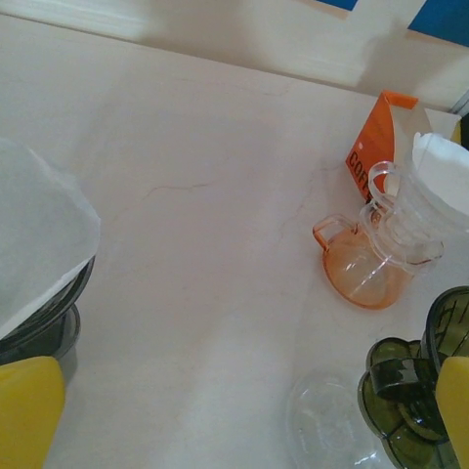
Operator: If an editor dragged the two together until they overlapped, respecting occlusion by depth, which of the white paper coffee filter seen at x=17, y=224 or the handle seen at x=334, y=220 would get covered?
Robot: the handle
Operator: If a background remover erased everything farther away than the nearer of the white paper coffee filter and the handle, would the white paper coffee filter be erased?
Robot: no
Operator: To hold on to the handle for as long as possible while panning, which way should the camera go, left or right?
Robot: right
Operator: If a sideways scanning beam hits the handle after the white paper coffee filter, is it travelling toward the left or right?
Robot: right
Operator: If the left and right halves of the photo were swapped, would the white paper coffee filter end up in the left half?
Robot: no
